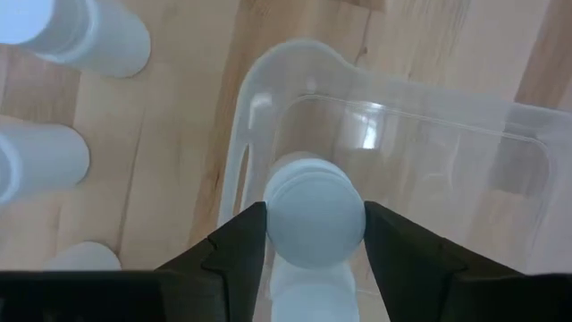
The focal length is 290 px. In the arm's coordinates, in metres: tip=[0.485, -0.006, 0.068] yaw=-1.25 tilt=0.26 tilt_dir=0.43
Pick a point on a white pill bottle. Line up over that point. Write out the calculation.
White pill bottle: at (312, 210)
Spot straight below the gripper: (314, 213)
Error right in the image ≈ -0.001 m
Error up in the image ≈ 0.003 m
Image right, in the arm's axes = (cos(yaw), sin(yaw)) = (cos(-1.25), sin(-1.25)) = (0.315, -0.949)
Image up, in the arm's axes = (-sin(yaw), cos(yaw)) = (0.949, 0.315)
Move = error right × image right + error up × image up = -0.001 × (0.315, -0.949) + 0.003 × (0.949, 0.315) = (0.003, 0.002) m
Goal = tip + move = (0.485, -0.006) + (0.003, 0.002) = (0.488, -0.004) m
Distance to move = √(0.003² + 0.002²) = 0.004 m
Already lined up (within 0.02 m)? 0.004 < 0.02, so yes
